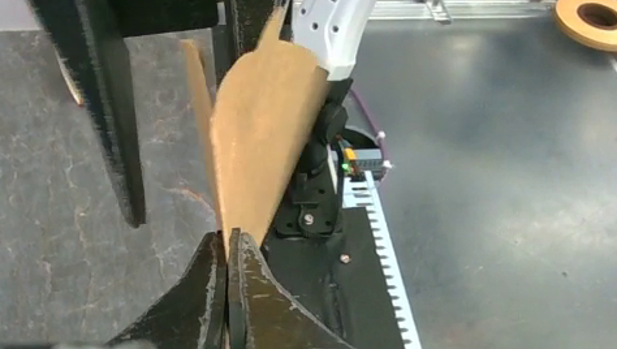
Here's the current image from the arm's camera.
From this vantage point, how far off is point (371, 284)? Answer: 22 in
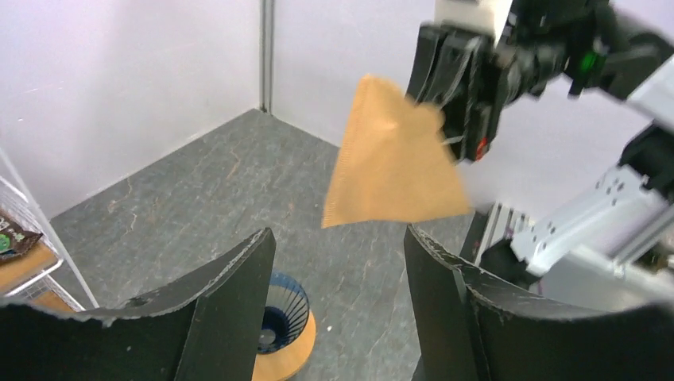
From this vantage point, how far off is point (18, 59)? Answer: 20 in
